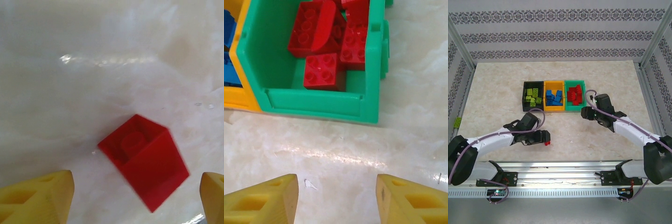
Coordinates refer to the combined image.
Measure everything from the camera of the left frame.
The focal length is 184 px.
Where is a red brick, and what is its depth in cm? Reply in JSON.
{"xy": [145, 161], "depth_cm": 8.9}
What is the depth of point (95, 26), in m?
0.09
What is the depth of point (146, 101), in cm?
11.9
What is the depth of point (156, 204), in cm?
10.0
